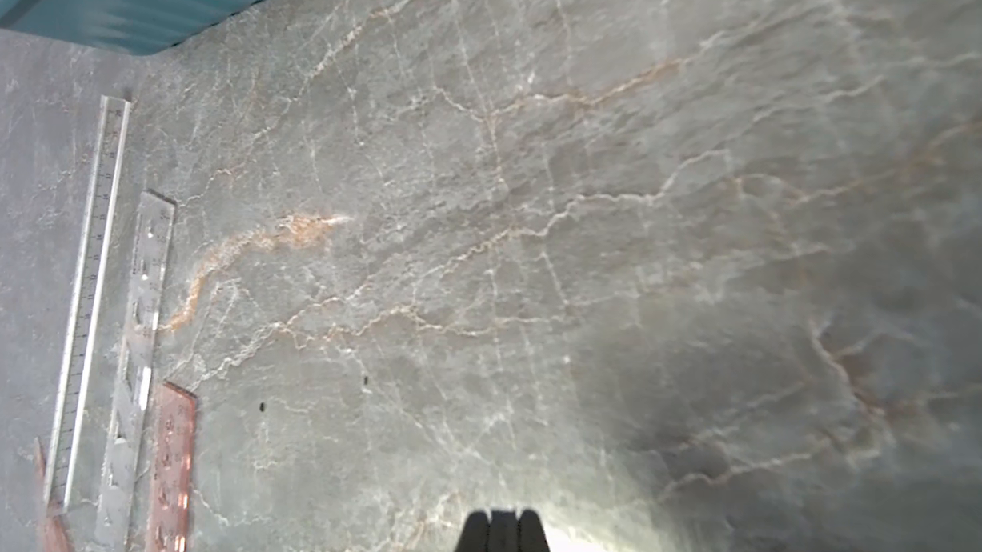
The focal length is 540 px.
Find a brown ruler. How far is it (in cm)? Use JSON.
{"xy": [174, 405], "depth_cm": 22.3}
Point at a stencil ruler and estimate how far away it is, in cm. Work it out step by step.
Location: (114, 108)
Edge pixels: (54, 508), (116, 97)
Apparent size = sqrt((116 - 54)**2 + (508 - 97)**2) = 416 px
Actual size ~ 21.6 cm
Depth = focal length * actual size / apparent size = 540 * 21.6 / 416 = 28.0 cm
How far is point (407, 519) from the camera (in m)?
0.148
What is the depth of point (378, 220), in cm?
16.0
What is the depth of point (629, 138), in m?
0.116
